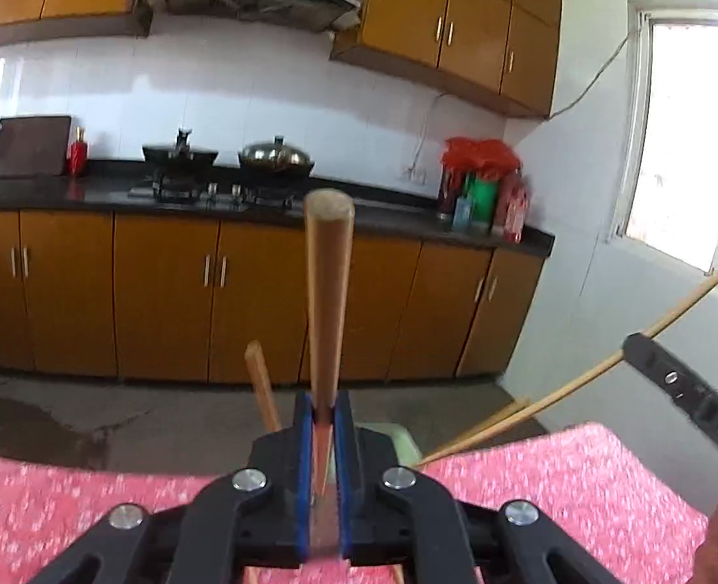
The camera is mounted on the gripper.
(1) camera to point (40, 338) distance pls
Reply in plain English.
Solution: 3.9ft or so.
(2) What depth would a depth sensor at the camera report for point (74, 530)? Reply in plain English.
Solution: Approximately 0.9ft.
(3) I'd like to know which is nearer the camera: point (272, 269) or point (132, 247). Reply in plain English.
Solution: The closer one is point (132, 247).
